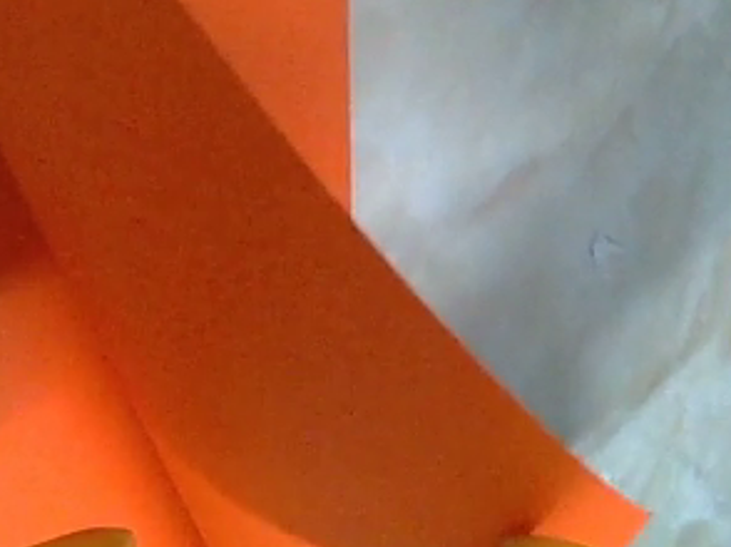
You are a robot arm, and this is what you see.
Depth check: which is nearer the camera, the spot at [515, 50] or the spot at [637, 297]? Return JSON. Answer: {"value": "spot at [515, 50]"}
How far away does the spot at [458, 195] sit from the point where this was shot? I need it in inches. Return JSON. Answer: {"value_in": 6.4}
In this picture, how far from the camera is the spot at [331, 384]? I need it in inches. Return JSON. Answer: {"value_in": 3.3}
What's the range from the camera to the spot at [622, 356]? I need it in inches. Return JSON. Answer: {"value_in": 9.6}
